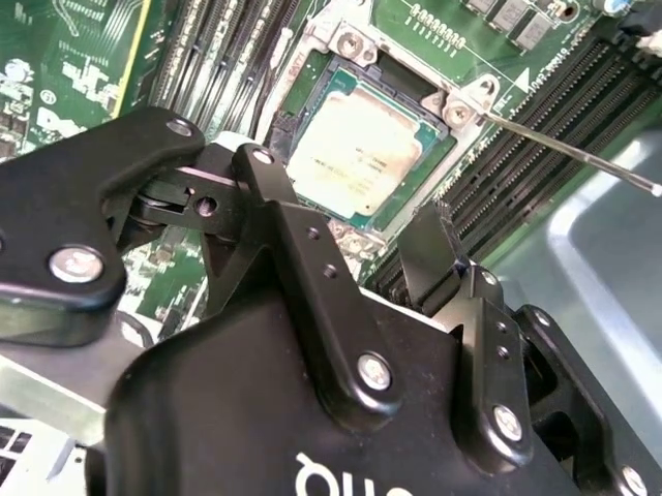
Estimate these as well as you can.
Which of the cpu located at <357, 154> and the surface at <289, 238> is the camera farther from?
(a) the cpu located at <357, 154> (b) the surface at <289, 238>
(a) the cpu located at <357, 154>
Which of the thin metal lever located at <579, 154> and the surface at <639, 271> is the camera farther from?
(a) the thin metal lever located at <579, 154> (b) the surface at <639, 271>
(b) the surface at <639, 271>
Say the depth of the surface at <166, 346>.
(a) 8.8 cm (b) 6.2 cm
(b) 6.2 cm
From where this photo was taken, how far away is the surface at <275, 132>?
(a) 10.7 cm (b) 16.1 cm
(b) 16.1 cm
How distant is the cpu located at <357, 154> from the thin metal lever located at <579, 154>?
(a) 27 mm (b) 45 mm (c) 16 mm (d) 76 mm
(d) 76 mm
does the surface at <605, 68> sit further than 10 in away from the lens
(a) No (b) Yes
(a) No
